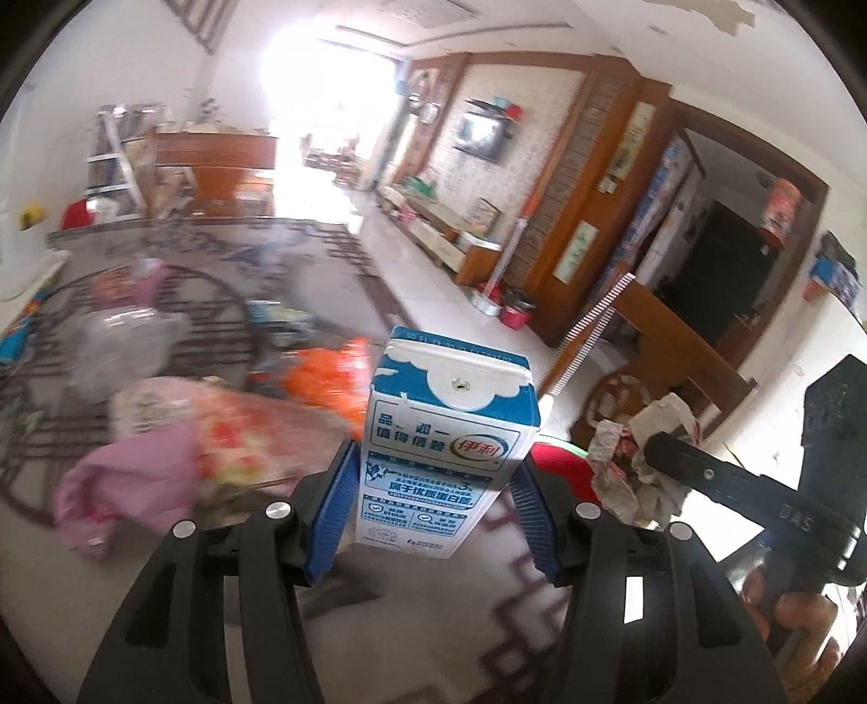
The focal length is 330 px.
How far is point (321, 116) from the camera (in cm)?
369.0
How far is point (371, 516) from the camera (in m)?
0.126
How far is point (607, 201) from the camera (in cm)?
185.6
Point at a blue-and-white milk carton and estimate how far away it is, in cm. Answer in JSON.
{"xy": [453, 409], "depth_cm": 8.7}
